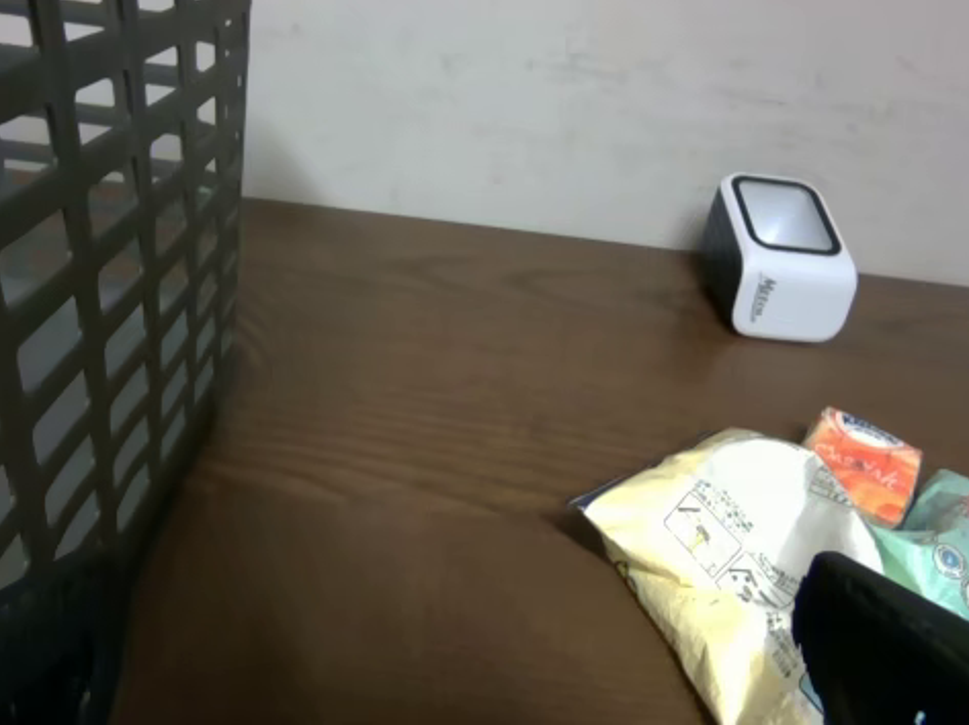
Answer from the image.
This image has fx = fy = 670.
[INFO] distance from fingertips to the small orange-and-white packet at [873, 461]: 318 mm
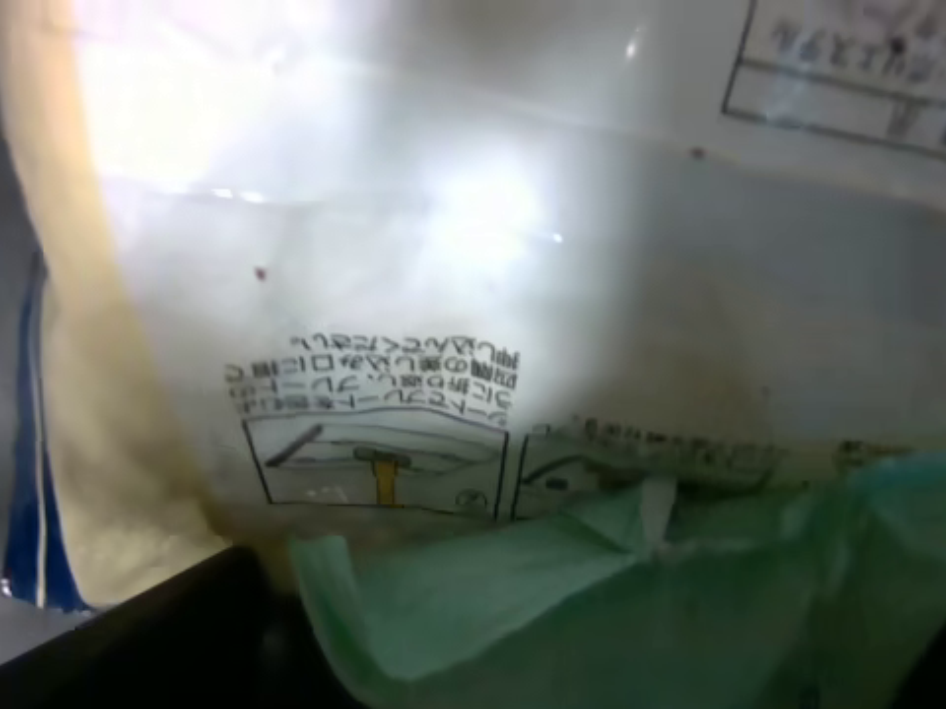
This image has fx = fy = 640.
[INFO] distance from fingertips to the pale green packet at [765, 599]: 32 mm
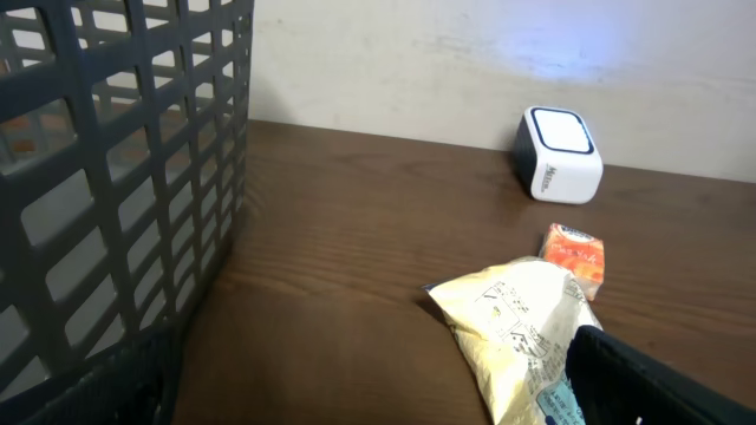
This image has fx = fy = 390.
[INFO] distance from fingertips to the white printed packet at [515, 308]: 196 mm
